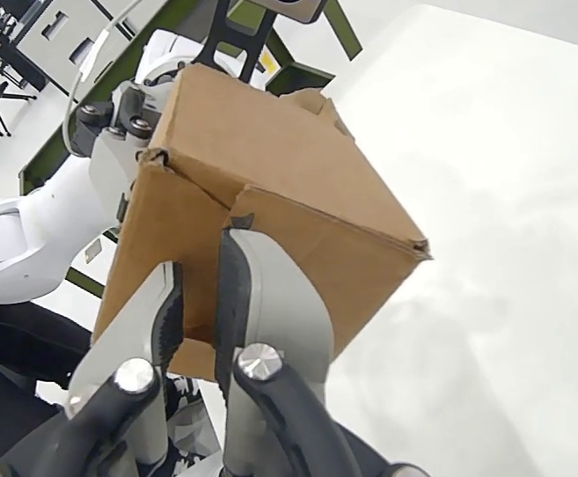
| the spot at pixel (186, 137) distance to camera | 12.5 cm |
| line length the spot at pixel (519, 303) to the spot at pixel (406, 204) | 16.6 cm |
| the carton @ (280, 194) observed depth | 12.5 cm |
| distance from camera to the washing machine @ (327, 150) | No washing machine in view |
